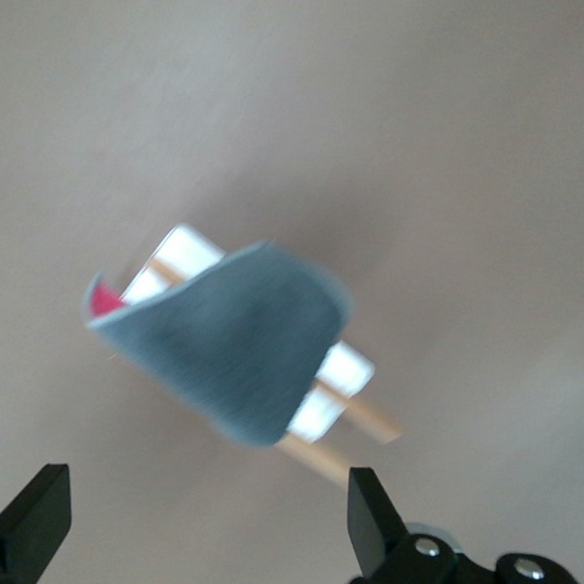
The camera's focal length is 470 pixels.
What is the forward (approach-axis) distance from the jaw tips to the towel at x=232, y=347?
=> 13.7 centimetres forward.
